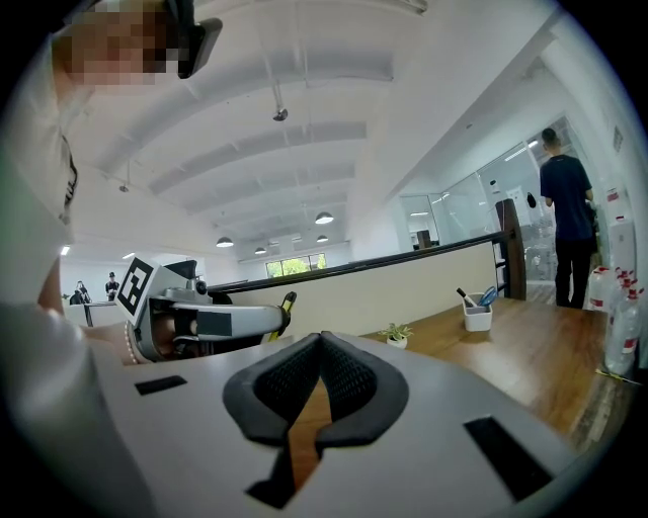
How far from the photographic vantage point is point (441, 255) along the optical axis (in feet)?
2.076

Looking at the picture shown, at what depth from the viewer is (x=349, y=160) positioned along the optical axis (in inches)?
138.56

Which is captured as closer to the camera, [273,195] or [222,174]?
[222,174]

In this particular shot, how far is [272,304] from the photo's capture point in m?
0.595

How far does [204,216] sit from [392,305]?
6.041 metres

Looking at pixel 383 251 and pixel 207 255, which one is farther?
pixel 207 255

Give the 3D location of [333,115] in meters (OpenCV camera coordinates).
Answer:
(0.189, -2.661, 2.288)

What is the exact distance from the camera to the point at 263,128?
90.28 inches

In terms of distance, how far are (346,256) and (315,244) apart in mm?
1322

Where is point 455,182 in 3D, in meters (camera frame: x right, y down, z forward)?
(3.061, -1.713, 2.699)

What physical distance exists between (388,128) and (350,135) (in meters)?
0.993

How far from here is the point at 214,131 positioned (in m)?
1.963

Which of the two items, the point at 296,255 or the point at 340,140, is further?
the point at 296,255

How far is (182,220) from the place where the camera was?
382.6 centimetres

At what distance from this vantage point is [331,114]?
2.262 metres

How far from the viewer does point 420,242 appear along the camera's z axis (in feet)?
7.137

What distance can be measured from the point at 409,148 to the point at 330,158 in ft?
6.956
